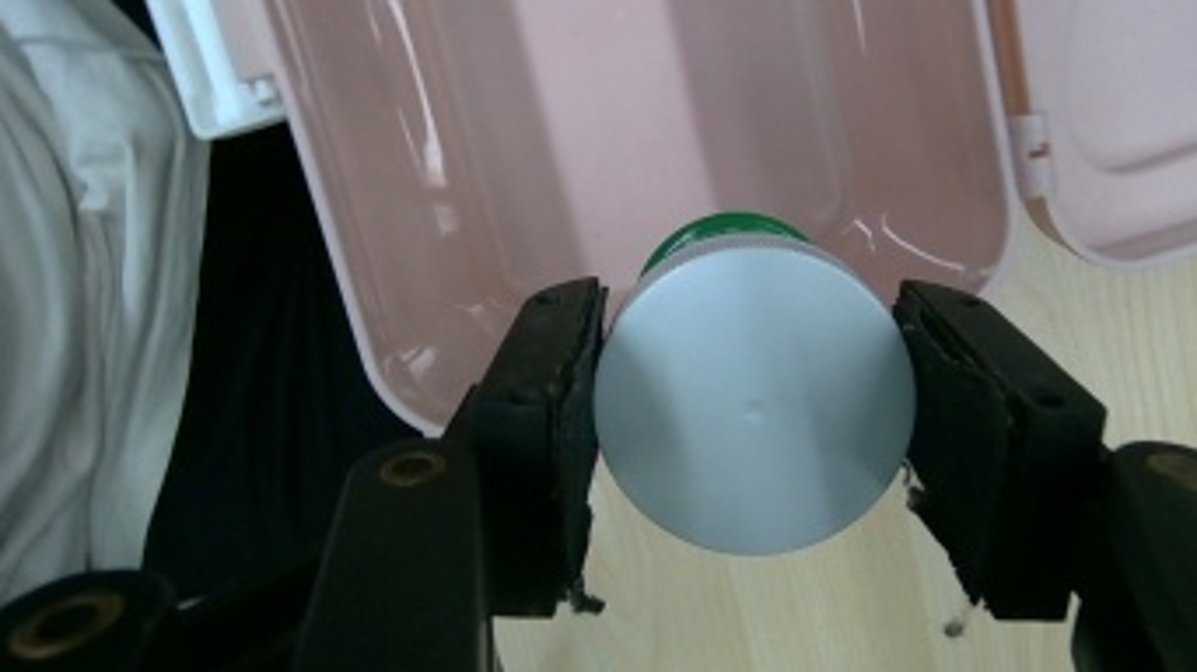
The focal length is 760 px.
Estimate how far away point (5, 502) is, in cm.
29.6
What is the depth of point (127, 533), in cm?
34.0
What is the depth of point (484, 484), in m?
0.070
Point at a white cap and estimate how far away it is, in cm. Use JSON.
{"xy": [757, 372], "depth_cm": 7.7}
